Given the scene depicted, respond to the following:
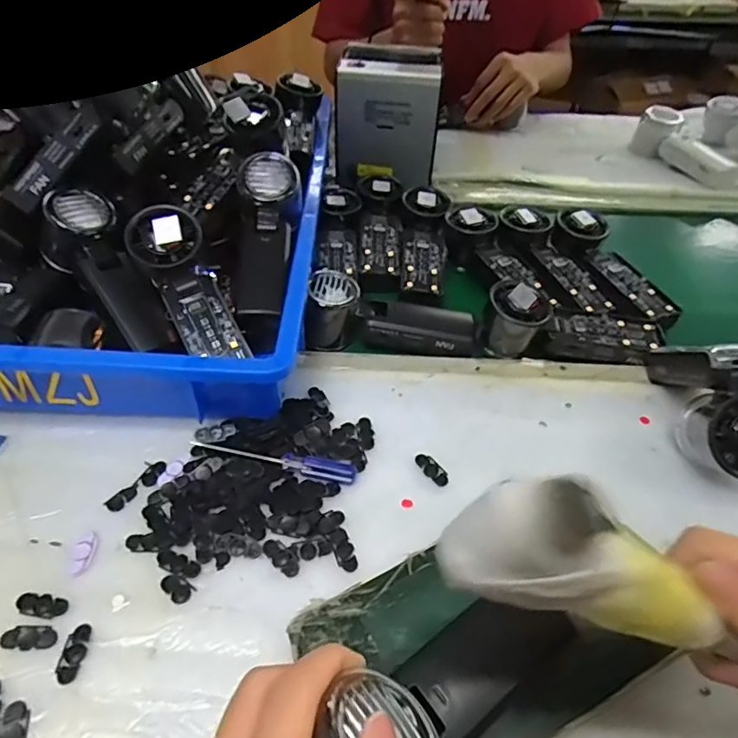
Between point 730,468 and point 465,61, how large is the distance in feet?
3.211

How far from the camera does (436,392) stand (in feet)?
1.449

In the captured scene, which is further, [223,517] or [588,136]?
[588,136]

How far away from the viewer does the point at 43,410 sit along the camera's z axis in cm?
41.4

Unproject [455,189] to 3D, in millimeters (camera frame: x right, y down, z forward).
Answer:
(118, -246, 727)

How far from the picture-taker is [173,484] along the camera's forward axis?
36.9 centimetres

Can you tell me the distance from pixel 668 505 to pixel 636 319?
193 mm

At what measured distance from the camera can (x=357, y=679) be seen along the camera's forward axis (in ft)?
0.693

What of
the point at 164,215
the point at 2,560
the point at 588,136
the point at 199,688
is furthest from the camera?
the point at 588,136

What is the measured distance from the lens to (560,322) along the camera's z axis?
487 mm

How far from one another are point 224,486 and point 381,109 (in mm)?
494

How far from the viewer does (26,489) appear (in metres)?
0.370

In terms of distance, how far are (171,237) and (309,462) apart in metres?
0.209

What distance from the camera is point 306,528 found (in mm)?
347

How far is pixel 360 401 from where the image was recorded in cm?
43.3

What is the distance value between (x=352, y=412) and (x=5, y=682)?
0.264 m

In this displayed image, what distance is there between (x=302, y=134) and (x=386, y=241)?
0.159 metres

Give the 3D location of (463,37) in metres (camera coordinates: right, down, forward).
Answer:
(0.184, -0.642, 1.031)

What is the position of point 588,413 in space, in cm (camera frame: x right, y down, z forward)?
(17.7, 3.6, 42.9)

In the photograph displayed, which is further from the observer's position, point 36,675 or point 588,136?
point 588,136

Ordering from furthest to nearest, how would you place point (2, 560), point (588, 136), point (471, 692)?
point (588, 136) > point (2, 560) > point (471, 692)

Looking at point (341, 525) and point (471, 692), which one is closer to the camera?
point (471, 692)

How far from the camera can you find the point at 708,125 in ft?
2.761
